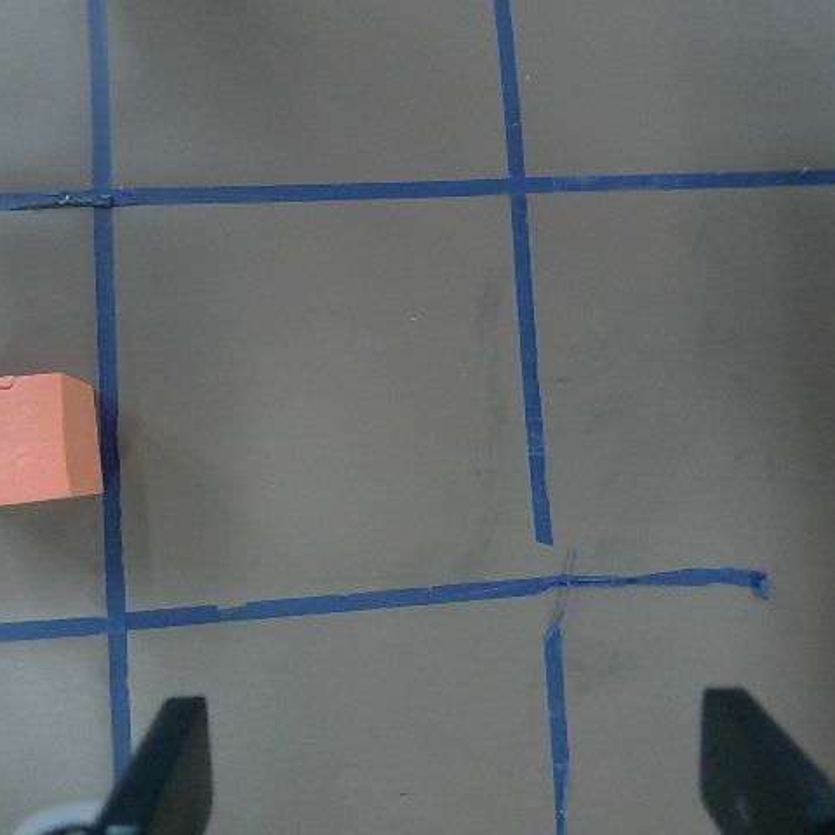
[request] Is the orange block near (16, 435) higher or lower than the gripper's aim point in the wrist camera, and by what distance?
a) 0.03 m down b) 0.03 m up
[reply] b
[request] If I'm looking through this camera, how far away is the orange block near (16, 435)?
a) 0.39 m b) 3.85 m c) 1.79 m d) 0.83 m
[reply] a
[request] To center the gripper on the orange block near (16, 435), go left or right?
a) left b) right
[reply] a
